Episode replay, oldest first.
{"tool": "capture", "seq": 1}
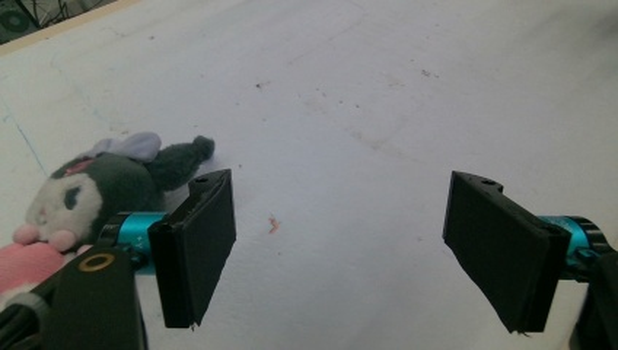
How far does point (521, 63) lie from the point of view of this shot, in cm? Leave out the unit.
28
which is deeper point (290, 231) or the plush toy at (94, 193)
point (290, 231)
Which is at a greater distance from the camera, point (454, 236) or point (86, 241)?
point (86, 241)
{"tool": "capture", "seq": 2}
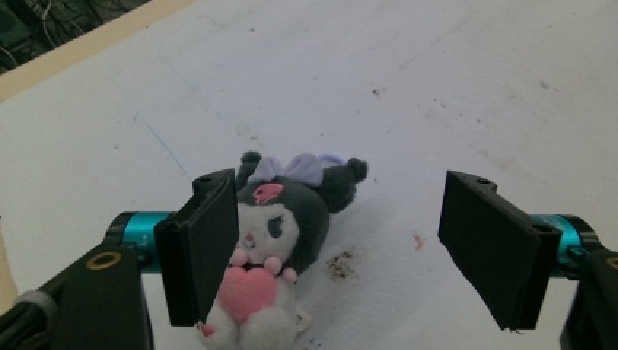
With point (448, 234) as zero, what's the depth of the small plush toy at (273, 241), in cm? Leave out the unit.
7
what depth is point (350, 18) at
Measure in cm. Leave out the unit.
33
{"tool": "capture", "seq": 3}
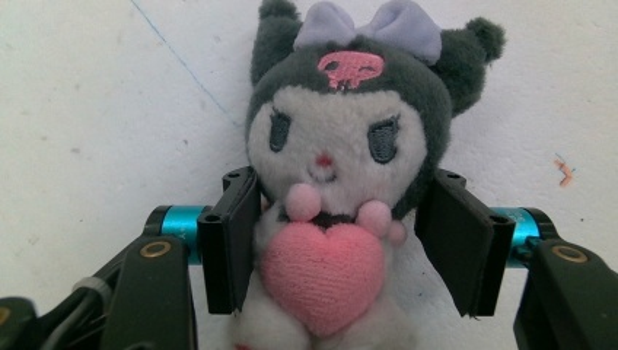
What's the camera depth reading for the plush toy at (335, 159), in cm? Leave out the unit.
7
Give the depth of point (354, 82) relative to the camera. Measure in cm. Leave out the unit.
8
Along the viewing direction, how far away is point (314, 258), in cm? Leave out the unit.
7
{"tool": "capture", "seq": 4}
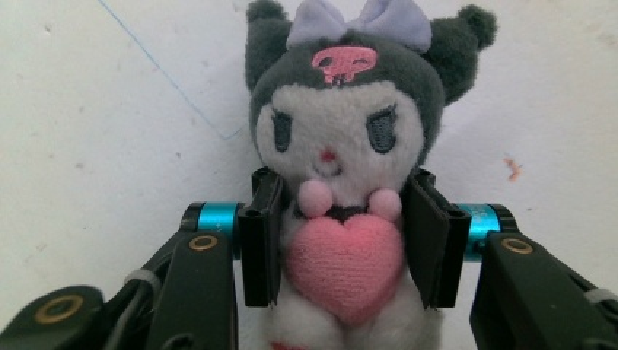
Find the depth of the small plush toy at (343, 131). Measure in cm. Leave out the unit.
8
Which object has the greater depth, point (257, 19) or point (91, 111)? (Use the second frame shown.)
point (257, 19)
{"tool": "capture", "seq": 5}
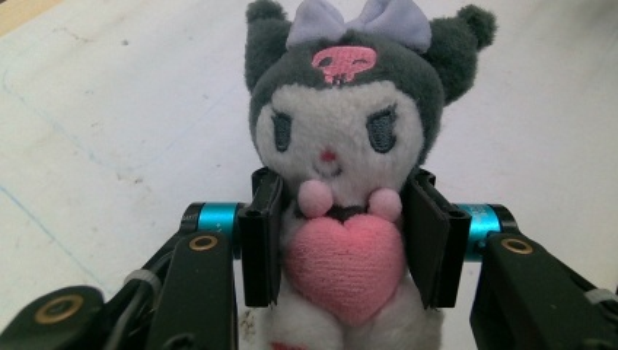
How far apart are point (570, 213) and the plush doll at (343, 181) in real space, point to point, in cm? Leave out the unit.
22
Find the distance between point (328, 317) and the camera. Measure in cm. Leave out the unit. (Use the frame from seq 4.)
8
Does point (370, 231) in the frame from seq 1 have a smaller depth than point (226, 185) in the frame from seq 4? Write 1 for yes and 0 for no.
0
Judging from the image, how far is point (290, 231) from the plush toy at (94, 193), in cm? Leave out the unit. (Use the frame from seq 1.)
10
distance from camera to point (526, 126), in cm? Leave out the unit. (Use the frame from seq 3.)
13
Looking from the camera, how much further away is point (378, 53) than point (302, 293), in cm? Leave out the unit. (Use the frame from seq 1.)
13
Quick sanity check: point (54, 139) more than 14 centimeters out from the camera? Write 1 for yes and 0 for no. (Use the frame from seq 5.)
1
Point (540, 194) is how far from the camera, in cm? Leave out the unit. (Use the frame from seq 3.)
13
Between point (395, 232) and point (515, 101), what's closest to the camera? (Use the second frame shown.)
point (395, 232)
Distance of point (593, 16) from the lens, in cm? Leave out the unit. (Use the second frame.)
31
